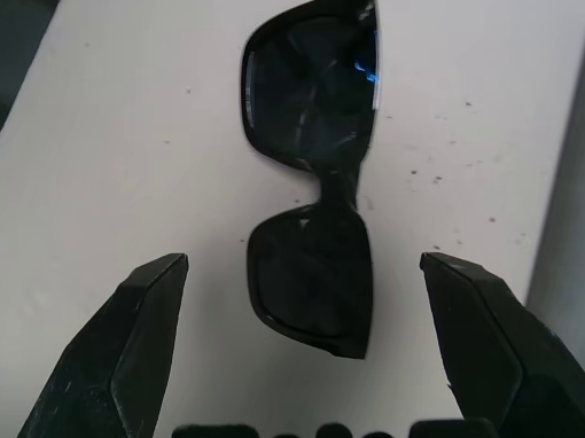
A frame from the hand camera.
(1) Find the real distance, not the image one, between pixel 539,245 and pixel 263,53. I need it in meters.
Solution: About 0.144 meters.
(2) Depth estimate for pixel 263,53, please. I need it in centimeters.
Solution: About 17.1 centimeters.
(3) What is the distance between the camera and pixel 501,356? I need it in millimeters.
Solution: About 86 millimeters.
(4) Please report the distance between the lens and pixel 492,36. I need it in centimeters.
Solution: About 18.3 centimeters.
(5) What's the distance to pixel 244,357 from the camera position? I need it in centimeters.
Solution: About 20.0 centimeters.
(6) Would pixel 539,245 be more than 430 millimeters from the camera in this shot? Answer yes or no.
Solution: No.
